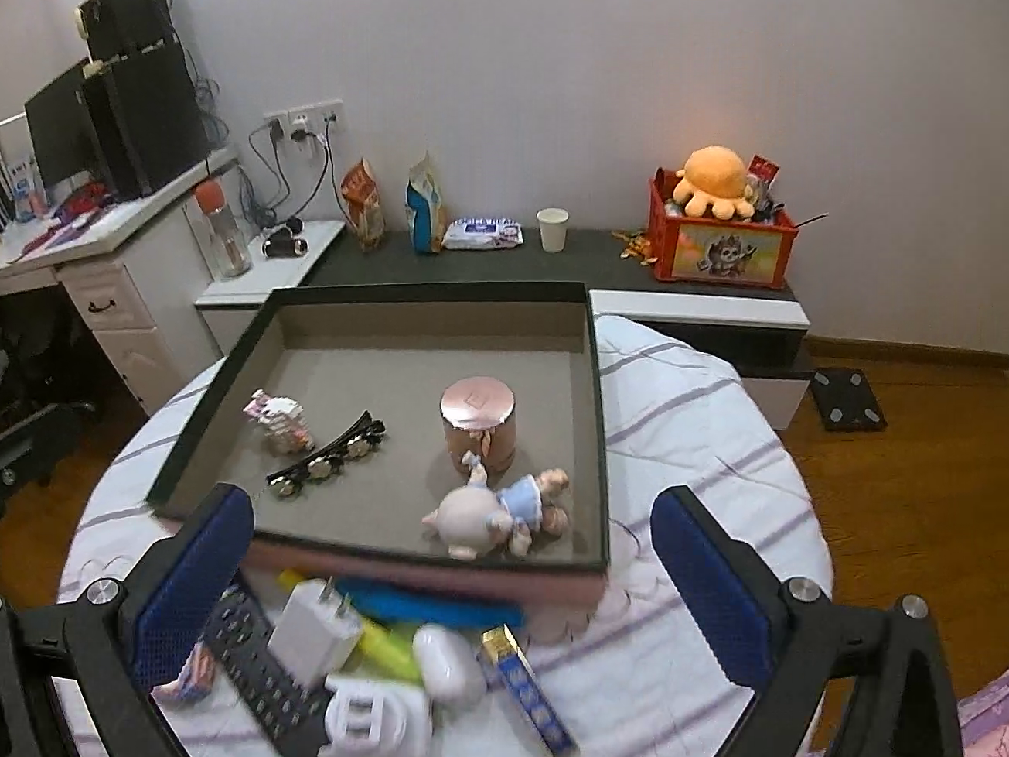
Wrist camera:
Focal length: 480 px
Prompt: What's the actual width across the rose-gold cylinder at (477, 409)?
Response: 4.3 centimetres

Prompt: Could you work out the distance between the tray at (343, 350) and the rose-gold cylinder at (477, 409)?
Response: 18.4 centimetres

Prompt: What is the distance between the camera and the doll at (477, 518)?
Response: 24.9 centimetres

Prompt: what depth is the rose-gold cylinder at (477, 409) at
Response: 28.9 centimetres

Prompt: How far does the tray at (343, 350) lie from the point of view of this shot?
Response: 42.9 centimetres

